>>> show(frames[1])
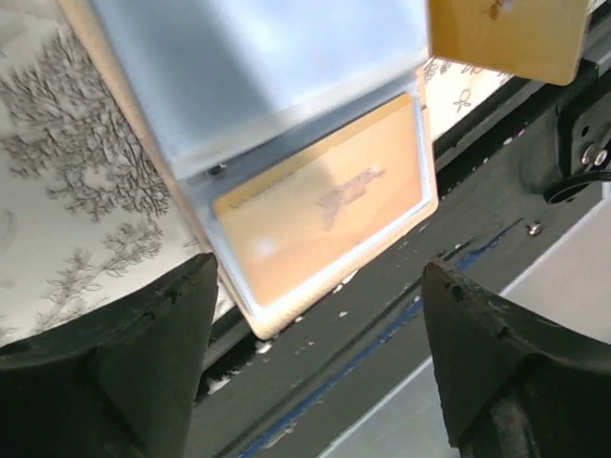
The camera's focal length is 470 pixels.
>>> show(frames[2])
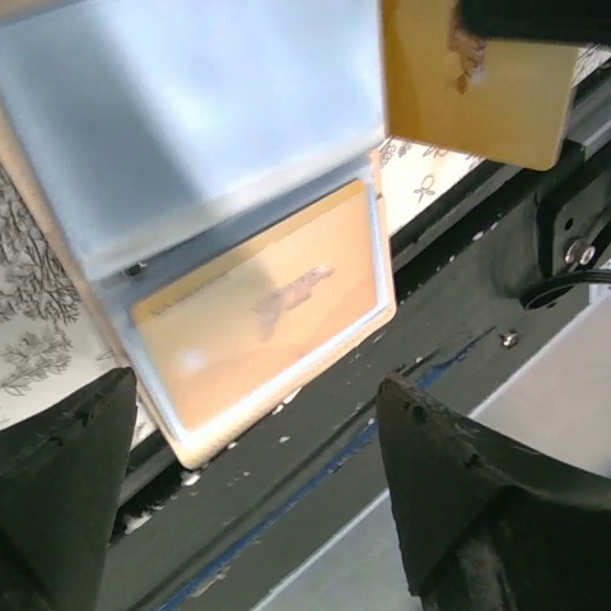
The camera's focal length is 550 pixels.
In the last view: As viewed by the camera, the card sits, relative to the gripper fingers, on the right.
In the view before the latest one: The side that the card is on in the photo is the right.
